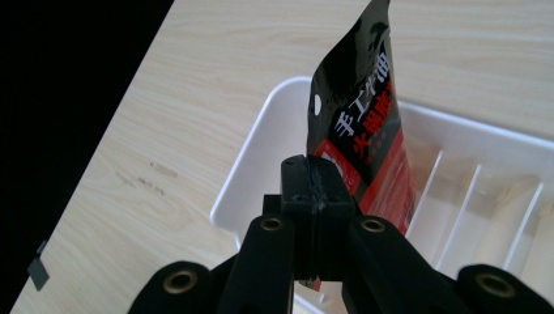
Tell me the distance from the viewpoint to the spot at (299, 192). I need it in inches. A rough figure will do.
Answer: The camera is 3 inches from the spot at (299, 192).
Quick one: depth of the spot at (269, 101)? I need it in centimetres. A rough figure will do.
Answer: Its depth is about 21 centimetres.
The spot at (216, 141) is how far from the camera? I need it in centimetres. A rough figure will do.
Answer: It's 33 centimetres away.
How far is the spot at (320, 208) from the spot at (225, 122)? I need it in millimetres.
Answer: About 274 millimetres, straight-line.
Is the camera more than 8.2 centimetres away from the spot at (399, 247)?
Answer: No
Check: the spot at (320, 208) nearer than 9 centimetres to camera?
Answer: Yes
